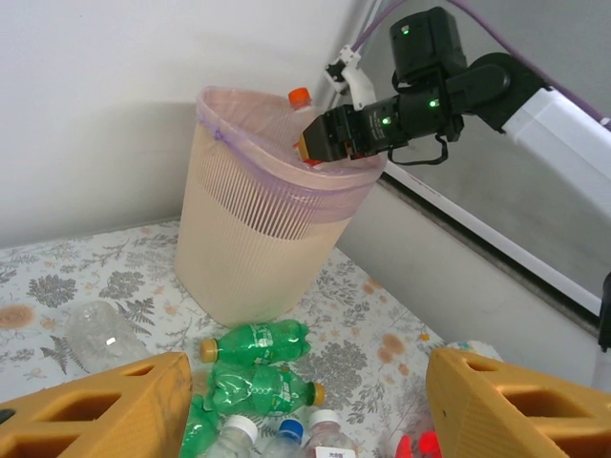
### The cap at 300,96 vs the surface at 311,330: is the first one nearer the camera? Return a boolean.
true

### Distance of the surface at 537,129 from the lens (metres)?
0.356

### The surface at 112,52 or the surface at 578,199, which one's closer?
surface at 112,52

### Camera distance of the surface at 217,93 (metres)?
0.538

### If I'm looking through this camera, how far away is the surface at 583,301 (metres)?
0.688

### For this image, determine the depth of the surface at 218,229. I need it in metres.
0.514

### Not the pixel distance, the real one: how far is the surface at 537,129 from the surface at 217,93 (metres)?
0.404

